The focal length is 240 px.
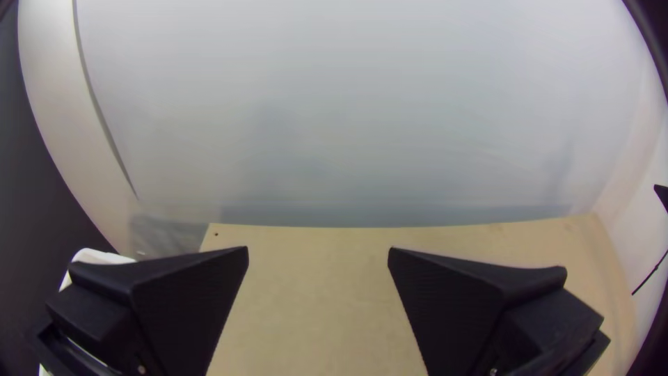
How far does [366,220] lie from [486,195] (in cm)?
34.0

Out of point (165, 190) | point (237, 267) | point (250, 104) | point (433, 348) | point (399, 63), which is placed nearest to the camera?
point (433, 348)

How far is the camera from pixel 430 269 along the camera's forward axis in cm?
7.4

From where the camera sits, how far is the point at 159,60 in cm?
34.9

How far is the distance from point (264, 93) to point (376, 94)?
0.20 m

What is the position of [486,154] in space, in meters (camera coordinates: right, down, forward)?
(0.389, -0.088, 0.449)

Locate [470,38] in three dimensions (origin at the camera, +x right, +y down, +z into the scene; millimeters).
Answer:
(271, -273, 295)

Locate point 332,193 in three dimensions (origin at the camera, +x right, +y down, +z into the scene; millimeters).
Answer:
(36, 3, 553)

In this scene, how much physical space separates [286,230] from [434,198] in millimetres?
368

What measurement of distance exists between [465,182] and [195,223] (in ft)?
2.50

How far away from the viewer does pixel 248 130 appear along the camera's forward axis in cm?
45.7

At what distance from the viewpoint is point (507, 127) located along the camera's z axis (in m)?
0.40

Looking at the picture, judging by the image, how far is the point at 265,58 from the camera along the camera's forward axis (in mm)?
360

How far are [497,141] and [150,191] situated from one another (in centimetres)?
92.6

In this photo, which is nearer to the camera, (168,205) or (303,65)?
(303,65)

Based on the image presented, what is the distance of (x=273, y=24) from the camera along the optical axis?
0.32m

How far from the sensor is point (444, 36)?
0.30 m

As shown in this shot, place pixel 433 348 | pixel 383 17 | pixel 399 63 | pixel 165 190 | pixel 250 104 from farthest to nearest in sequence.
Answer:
pixel 165 190 → pixel 250 104 → pixel 399 63 → pixel 383 17 → pixel 433 348

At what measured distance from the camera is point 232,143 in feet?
1.57

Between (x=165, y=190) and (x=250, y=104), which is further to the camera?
(x=165, y=190)

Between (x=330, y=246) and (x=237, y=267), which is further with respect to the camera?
(x=330, y=246)

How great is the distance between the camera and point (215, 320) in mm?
74

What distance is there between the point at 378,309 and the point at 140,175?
0.68 meters
